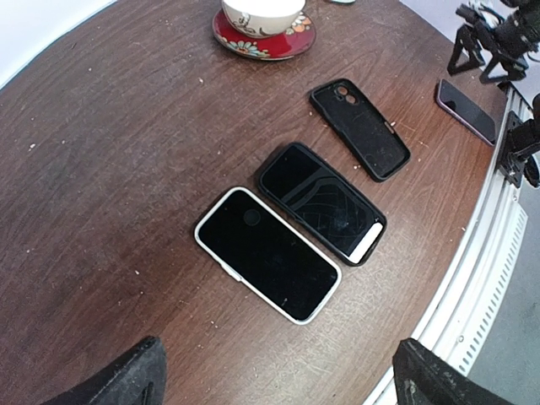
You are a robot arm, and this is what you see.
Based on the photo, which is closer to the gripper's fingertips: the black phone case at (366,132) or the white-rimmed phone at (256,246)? the white-rimmed phone
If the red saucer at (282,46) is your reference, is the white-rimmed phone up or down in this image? down
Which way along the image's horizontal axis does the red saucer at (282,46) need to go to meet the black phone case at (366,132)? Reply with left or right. right
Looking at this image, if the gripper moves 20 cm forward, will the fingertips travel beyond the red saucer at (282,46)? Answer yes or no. no
